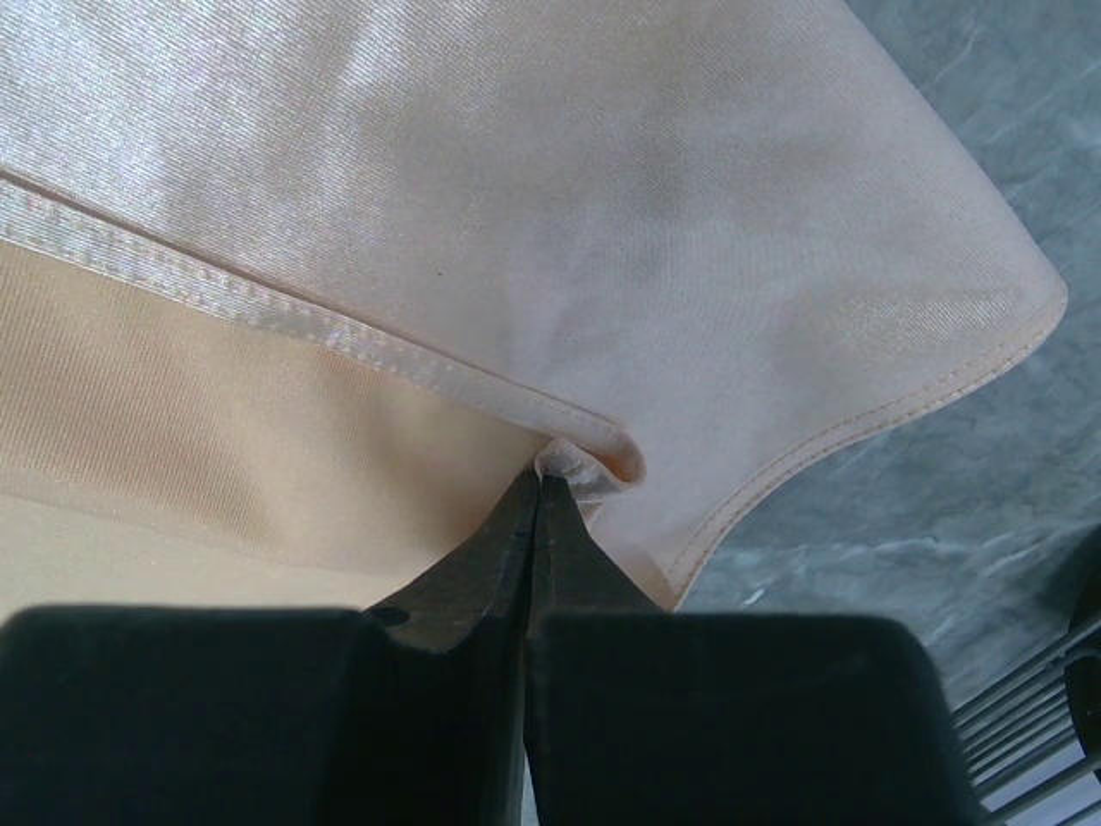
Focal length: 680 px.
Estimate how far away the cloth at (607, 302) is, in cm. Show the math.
True size ≈ 17.7 cm
Endpoints: (176, 302), (1064, 302)
Size in pixels = 1064 − 176 = 888 px
Depth = focal length × true size / size in pixels = 680 × 17.7 / 888 = 13.6 cm
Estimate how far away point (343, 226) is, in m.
0.112
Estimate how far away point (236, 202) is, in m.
0.107
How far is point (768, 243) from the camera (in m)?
0.132
